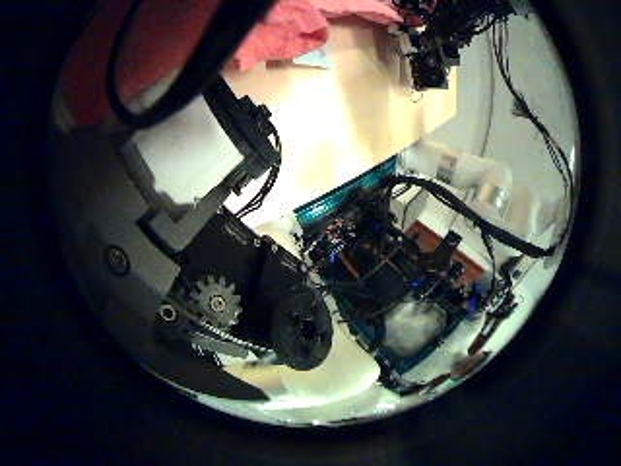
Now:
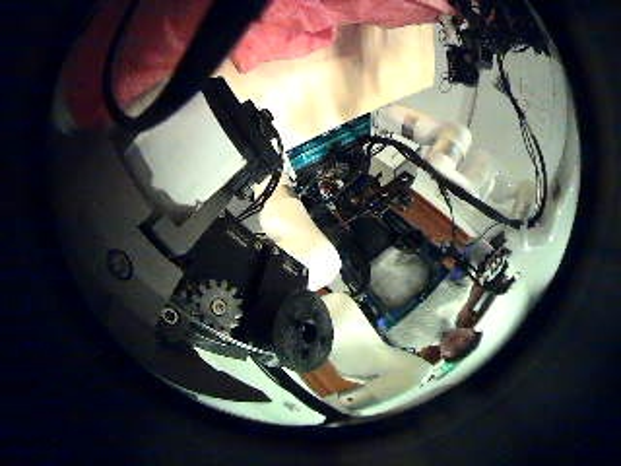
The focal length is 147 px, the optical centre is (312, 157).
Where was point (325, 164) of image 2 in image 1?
[339, 215]
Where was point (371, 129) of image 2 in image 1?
[396, 168]
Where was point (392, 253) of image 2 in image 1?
[409, 304]
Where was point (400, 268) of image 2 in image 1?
[417, 318]
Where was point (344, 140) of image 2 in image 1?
[365, 184]
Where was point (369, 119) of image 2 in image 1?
[396, 158]
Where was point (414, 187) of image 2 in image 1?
[423, 220]
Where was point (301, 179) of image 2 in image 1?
[309, 235]
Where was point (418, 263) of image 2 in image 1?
[436, 309]
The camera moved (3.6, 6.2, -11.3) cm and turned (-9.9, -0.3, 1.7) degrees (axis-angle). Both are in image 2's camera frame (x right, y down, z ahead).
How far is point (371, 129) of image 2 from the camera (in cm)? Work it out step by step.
Match in image 1: (396, 168)
Lens distortion: too large to triangulate
Estimated depth ≈ 52.4 cm
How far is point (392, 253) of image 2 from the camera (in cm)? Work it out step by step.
Match in image 1: (409, 304)
Lens distortion: too large to triangulate
Estimated depth ≈ 53.6 cm
